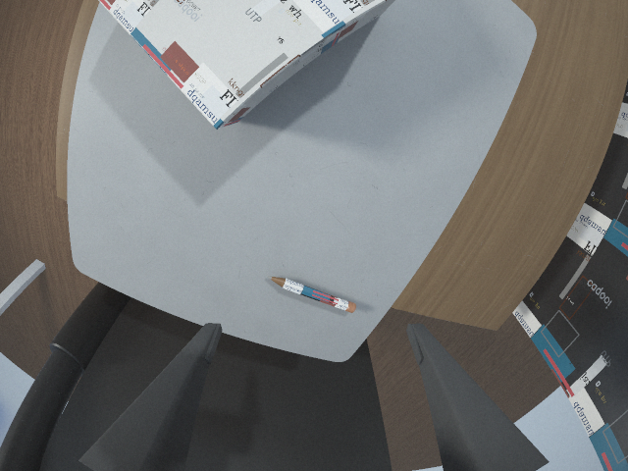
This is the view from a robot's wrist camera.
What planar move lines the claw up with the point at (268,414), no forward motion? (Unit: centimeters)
Left by 7.8 centimetres and down by 37.0 centimetres.
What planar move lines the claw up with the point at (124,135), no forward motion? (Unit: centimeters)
Left by 14.8 centimetres and up by 7.3 centimetres.
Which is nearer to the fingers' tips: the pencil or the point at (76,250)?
The pencil.
